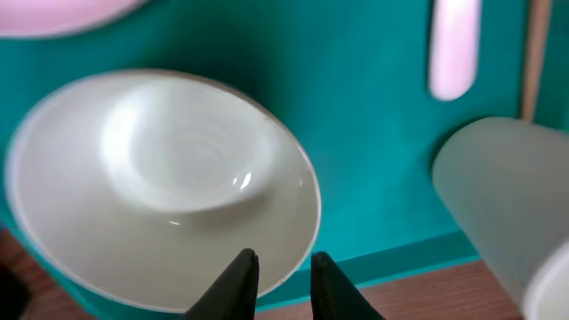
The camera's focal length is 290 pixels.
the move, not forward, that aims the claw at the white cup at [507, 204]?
Approximately 9.0 cm to the right and 0.6 cm up.
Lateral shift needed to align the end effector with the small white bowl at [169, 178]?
Estimate: 6.3 cm to the left.
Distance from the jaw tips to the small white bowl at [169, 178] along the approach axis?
Close to 6.6 cm.
